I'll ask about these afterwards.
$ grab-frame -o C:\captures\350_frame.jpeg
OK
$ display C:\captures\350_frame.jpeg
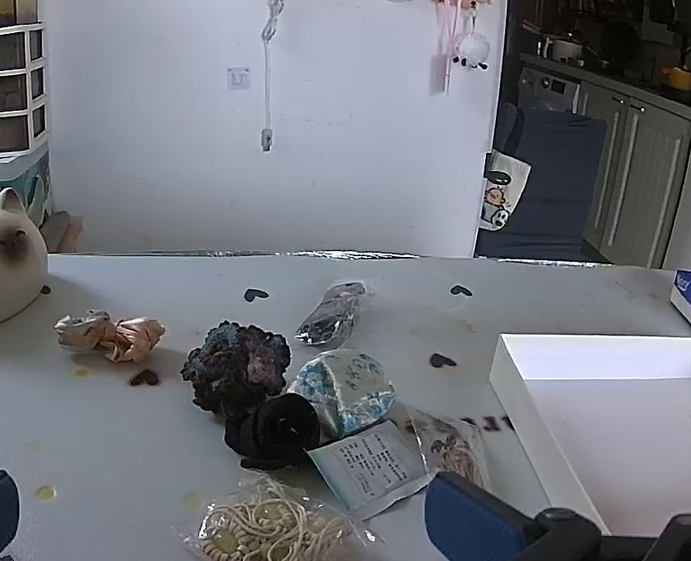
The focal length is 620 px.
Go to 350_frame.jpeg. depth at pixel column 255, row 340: 53.6 cm.
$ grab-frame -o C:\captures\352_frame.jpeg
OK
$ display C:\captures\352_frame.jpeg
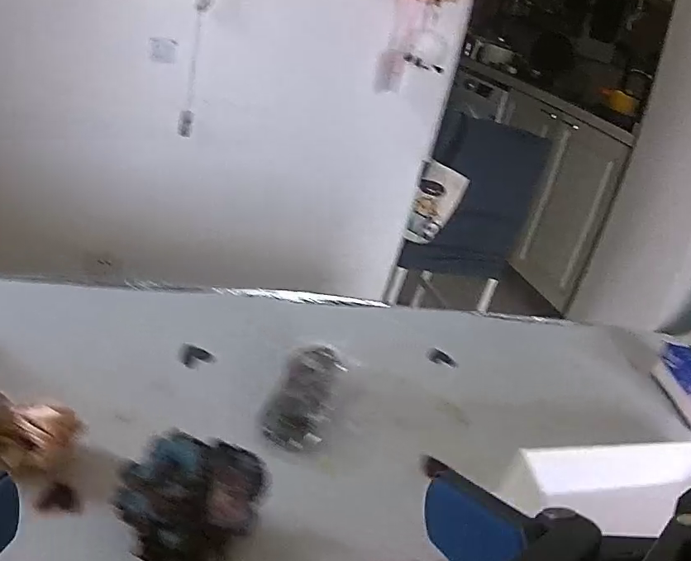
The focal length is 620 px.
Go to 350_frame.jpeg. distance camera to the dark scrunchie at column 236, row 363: 49.6 cm.
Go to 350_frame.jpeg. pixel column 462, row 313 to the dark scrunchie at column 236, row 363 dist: 32.3 cm.
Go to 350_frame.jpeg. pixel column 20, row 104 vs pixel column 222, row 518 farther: Pixel column 20, row 104.
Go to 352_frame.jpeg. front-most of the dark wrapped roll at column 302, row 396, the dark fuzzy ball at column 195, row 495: The dark fuzzy ball.
